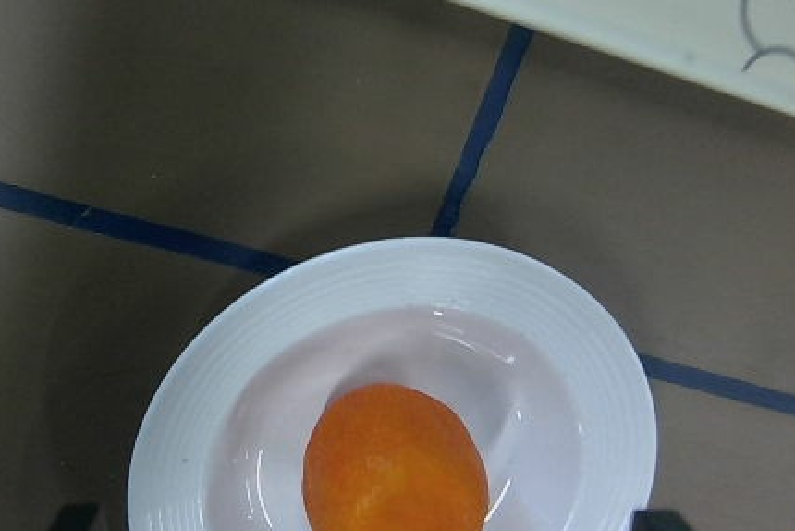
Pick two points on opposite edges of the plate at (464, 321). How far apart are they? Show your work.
Physical span ≈ 22.0 cm
Edge pixels: (134, 458), (653, 458)
Span in pixels = 653 - 134 = 519 px
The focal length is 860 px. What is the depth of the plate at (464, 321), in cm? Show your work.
Depth = focal length · physical span / span in pixels = 860 · 22.0 / 519 = 36.5 cm
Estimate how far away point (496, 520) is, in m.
0.397
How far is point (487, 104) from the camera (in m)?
0.341
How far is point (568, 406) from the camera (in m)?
0.364
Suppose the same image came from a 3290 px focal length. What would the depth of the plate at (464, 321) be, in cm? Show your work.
Depth = focal length · physical span / span in pixels = 3290 · 22.0 / 519 = 139.5 cm
